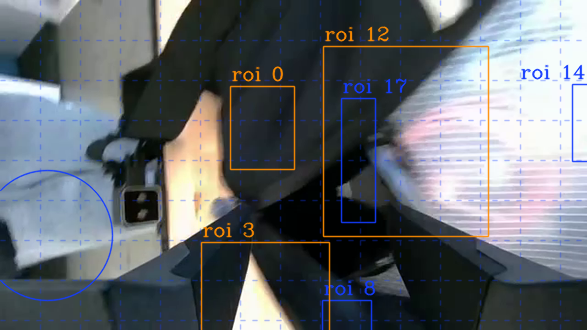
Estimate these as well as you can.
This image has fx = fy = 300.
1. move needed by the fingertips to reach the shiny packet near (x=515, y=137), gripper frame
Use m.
right 0.111; up 0.013; forward 0.061
